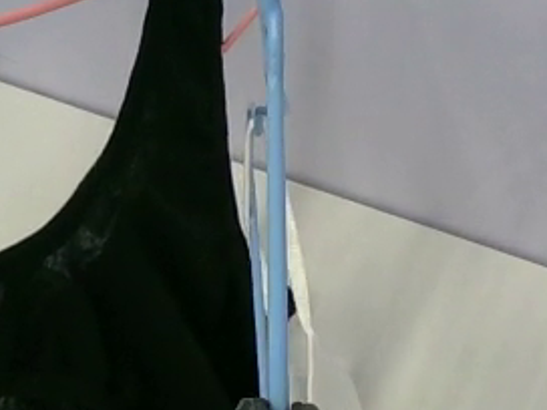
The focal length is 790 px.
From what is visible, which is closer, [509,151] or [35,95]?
[509,151]

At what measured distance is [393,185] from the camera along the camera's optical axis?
0.714m

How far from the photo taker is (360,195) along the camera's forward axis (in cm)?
75.1

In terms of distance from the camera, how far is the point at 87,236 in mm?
388

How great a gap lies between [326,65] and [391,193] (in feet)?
0.475

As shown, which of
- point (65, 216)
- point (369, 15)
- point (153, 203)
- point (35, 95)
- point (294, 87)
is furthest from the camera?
point (35, 95)

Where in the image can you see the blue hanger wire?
(278, 332)

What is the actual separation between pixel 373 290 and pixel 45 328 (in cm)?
37.6

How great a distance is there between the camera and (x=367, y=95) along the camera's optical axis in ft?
2.117

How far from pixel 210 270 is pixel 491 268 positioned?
0.322m

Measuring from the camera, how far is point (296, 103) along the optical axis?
695 millimetres

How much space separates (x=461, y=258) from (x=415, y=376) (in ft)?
0.414

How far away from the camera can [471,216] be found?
2.268 ft

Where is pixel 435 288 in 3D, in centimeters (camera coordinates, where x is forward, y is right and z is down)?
(68.8, 14.3, 7.4)

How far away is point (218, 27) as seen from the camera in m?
0.417

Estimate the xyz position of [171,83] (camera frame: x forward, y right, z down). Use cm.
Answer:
(40.2, -5.0, -5.9)

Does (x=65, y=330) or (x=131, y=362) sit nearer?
(x=65, y=330)

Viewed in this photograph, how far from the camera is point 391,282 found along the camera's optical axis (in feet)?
2.289
